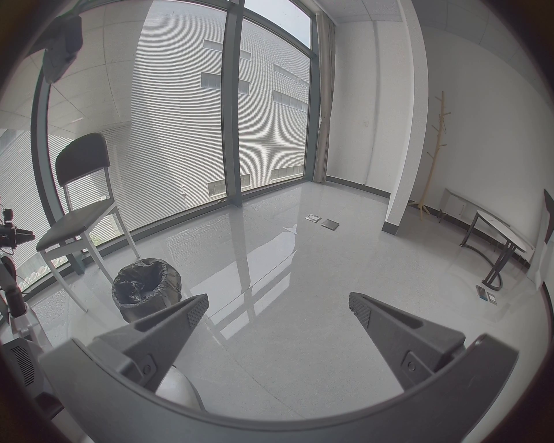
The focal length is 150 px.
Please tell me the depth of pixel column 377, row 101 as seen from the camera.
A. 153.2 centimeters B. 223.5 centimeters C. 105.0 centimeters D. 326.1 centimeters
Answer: A
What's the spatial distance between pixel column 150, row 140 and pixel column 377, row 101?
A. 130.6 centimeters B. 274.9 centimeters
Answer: B
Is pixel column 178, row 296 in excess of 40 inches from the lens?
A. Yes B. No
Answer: B
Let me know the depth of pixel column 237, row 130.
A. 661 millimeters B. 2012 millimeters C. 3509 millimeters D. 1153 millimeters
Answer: D
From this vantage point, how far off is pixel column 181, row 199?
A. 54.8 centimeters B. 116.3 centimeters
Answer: B
